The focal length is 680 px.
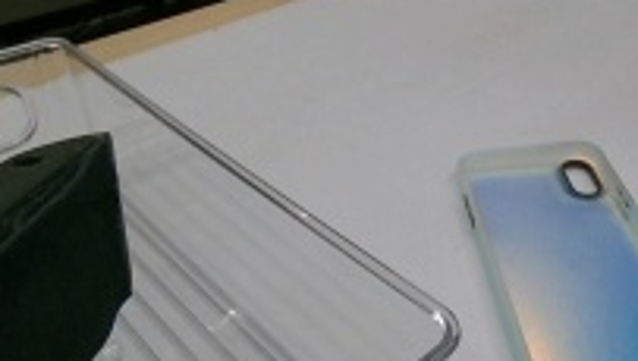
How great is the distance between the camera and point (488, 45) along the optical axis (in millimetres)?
469

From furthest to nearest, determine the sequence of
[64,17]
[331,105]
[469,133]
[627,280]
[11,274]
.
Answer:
[64,17]
[331,105]
[469,133]
[627,280]
[11,274]

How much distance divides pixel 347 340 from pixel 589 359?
0.090m

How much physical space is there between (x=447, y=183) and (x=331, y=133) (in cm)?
8.0

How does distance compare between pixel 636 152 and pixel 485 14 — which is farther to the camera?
pixel 485 14

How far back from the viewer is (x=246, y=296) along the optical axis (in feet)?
0.918

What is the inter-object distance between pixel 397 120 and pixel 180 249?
0.484 ft

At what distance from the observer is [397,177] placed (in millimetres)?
344

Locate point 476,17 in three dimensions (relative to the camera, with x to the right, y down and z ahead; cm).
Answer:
(12.3, -12.7, 51.6)

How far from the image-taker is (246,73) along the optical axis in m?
0.456

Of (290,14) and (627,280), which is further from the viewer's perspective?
(290,14)

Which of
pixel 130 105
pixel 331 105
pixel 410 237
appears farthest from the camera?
pixel 331 105

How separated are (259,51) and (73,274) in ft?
1.350

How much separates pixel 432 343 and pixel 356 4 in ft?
1.366

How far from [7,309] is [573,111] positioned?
0.362m

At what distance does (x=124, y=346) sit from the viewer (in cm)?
26.6

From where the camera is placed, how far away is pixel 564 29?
0.486 meters

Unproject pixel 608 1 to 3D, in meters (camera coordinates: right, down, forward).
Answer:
(0.238, -0.148, 0.531)

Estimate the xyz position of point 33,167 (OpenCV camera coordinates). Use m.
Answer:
(-0.035, -0.002, 0.090)

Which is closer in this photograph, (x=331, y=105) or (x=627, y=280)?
(x=627, y=280)

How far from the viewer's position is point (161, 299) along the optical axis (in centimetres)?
28.6

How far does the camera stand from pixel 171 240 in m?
0.317

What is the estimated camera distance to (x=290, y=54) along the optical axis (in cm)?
47.7
